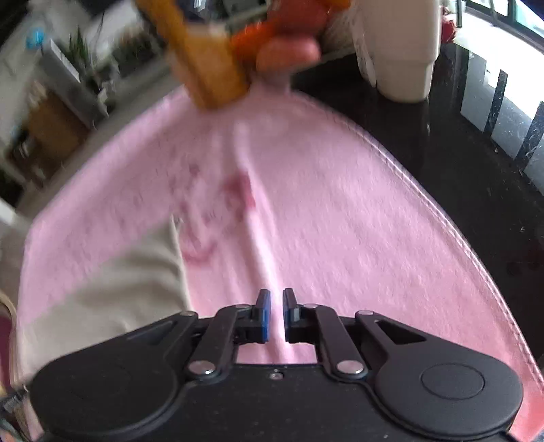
Prompt: Given the spot at pixel (449, 55) and the spot at pixel (340, 181), return the one farther from the camera.
Response: spot at pixel (449, 55)

Prompt: Given the spot at pixel (281, 54) and the spot at pixel (293, 258), return the one farther from the camera.
Response: spot at pixel (281, 54)

Prompt: What's the depth to the cloth near (112, 292) in inches? Round it. Leave out the unit.
Response: 9

Prompt: What's the camera's distance to the spot at pixel (287, 212) in inches? Round it. Leave out the unit.
Response: 8

Prompt: How far away does the spot at pixel (200, 251) sit from the point where this was shot in inches? Round it. Leave out the unit.
Response: 8

Prompt: The spot at pixel (143, 312): more than 15 inches from the lens or not? Yes or no?
Response: No.

Prompt: How far do you reckon the cloth near (112, 292) is from the spot at pixel (293, 258) in inches? Round it. Leave out the unit.
Response: 8

Prompt: Between the spot at pixel (287, 212) and the spot at pixel (340, 181), what's the distance in inches? Round it. Leave out the unit.
Response: 2

